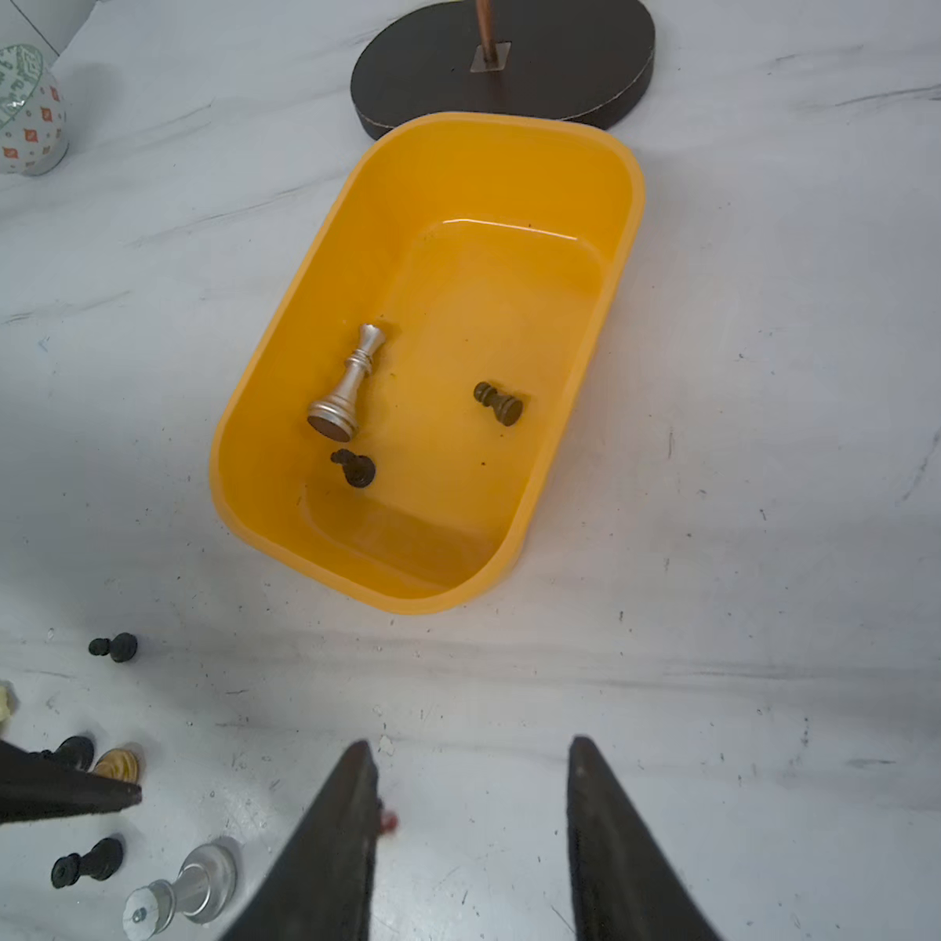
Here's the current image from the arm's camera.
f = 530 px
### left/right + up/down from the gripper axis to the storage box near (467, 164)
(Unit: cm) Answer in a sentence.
It's 0.2 centimetres left and 9.9 centimetres up.

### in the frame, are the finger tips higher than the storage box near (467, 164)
No.

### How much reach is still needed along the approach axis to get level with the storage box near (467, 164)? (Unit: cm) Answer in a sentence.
I'd say 29.0 centimetres.

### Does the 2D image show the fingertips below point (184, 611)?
Yes.

